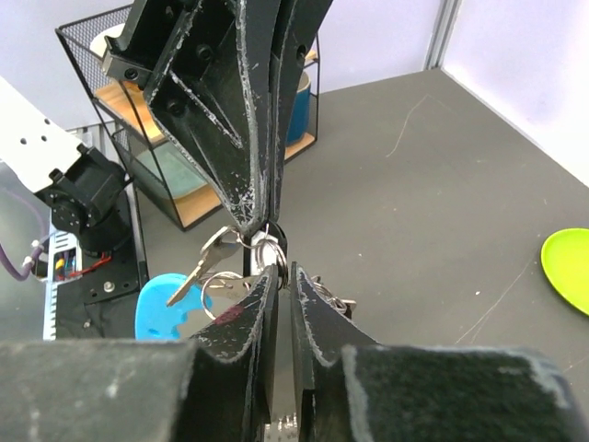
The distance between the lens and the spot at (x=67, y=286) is 47.6 cm.
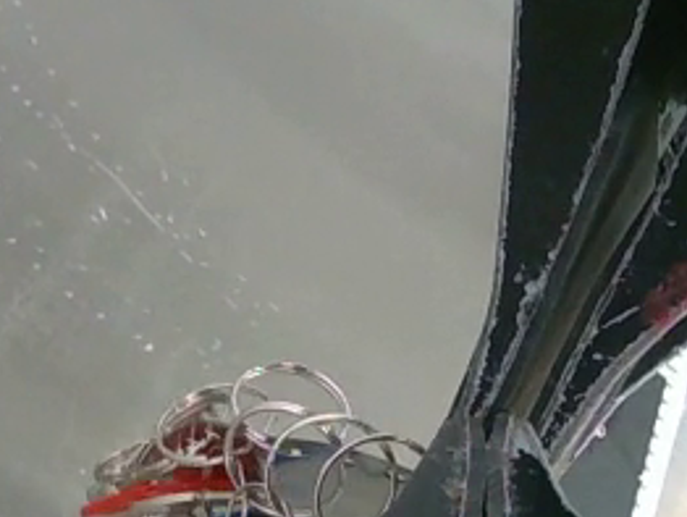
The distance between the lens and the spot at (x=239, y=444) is 18.8 cm.
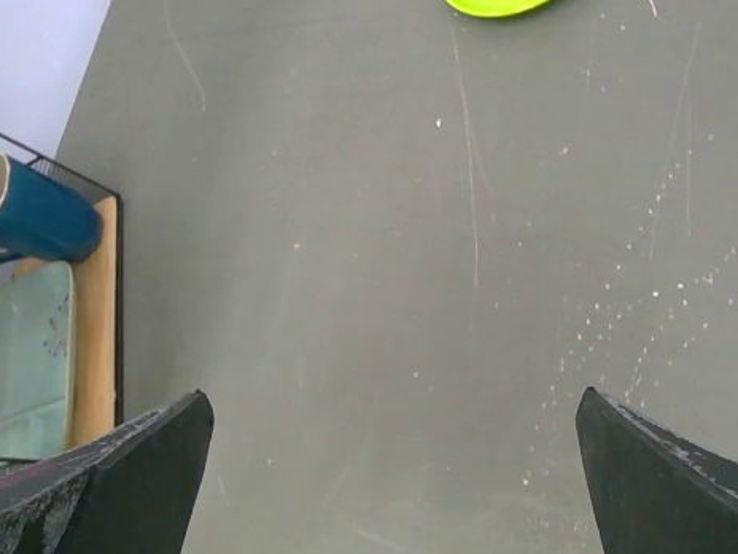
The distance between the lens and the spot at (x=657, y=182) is 42.0 cm.
